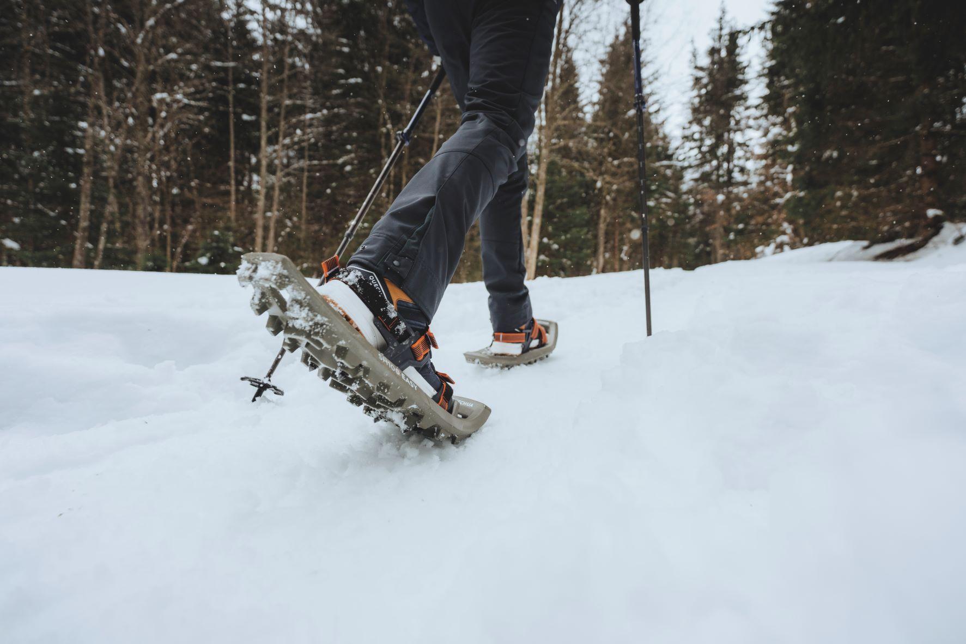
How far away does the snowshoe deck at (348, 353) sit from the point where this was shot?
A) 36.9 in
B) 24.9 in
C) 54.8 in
A
